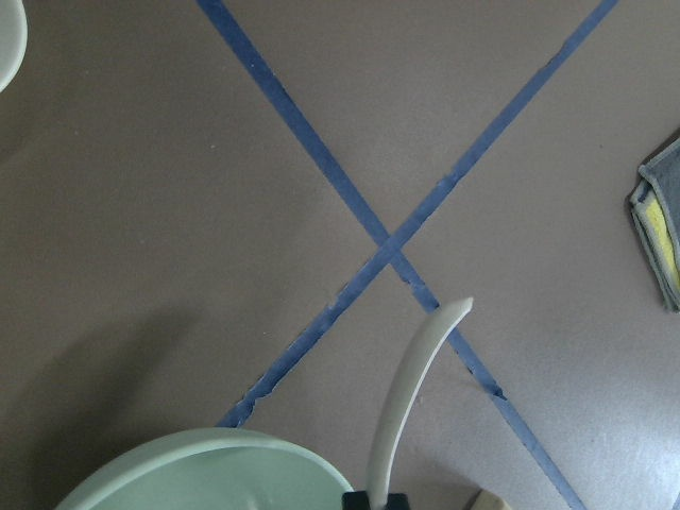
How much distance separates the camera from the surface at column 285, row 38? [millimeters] 229 mm
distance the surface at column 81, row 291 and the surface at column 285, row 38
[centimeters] 14.2 cm
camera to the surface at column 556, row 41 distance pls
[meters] 0.323 m
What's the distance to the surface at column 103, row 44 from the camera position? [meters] 0.192 m
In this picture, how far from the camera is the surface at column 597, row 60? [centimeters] 34.5 cm
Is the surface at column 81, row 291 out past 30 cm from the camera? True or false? false
